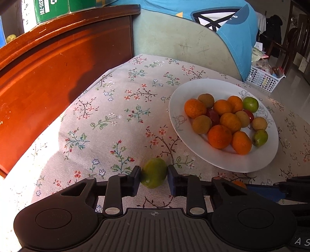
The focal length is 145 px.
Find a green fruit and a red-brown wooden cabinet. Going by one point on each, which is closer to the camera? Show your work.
Green fruit: pixel (153, 172), depth ≈ 14.4 cm
Red-brown wooden cabinet: pixel (48, 77), depth ≈ 18.4 cm
Compare the depths: 14.4 < 18.4
Answer: green fruit
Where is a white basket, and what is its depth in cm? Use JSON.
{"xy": [265, 77], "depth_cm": 84.5}
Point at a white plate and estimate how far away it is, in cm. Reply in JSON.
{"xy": [178, 118], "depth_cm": 20.8}
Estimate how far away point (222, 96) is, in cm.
25.5
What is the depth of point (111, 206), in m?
0.063
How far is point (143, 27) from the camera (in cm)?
31.6
